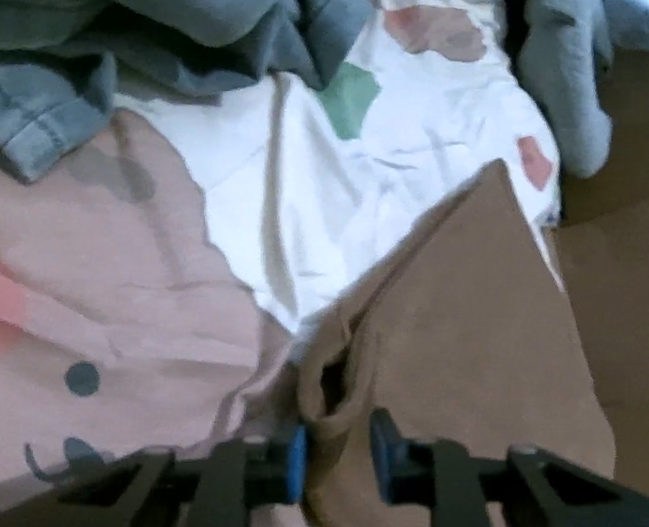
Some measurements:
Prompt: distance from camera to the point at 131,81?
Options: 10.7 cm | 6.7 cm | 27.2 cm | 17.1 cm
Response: 17.1 cm

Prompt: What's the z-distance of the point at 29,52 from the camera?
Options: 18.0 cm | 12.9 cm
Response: 12.9 cm

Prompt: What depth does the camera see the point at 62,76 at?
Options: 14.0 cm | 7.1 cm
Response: 14.0 cm

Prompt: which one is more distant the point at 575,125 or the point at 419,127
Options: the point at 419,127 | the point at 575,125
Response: the point at 575,125

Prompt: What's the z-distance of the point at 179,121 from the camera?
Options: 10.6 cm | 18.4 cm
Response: 18.4 cm

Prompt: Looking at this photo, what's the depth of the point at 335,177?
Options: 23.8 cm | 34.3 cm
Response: 23.8 cm

